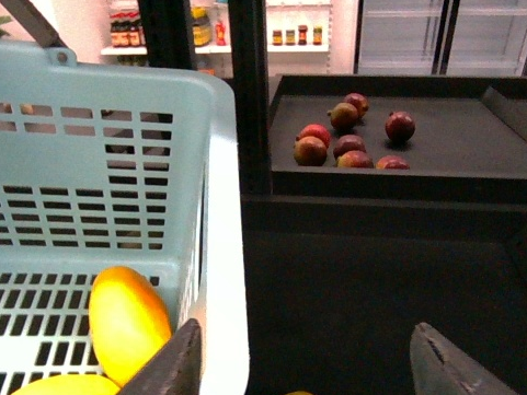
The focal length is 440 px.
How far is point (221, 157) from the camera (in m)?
0.275
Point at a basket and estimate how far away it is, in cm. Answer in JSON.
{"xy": [76, 169], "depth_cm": 37.0}
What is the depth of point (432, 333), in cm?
9.2
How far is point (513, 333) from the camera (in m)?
0.622
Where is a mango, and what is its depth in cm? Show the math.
Location: (129, 318)
Edge pixels: (93, 347), (153, 287)
Apparent size = √((153 − 93)² + (347 − 287)²) = 85 px
Actual size ≈ 6.5 cm
Depth = focal length × actual size / apparent size = 440 × 6.5 / 85 = 33.6 cm
